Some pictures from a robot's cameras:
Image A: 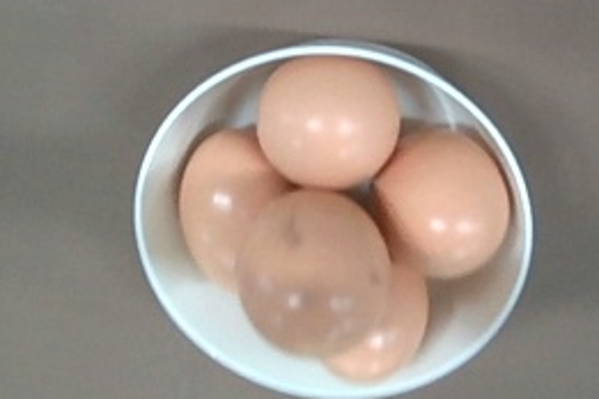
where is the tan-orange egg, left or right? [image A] right
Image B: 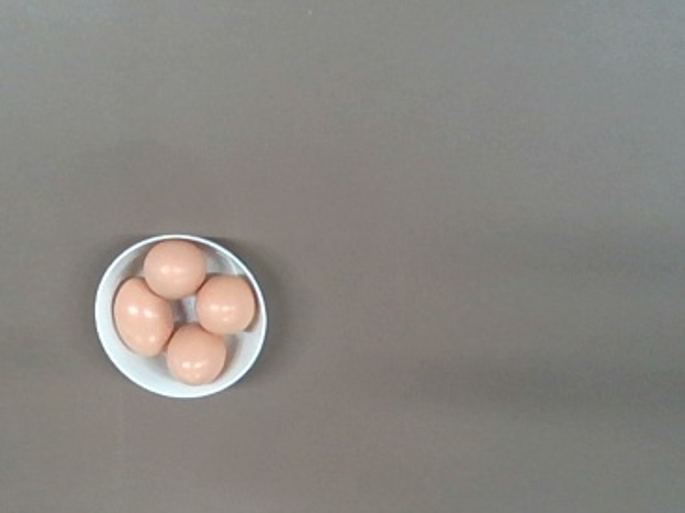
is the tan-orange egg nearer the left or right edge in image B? left
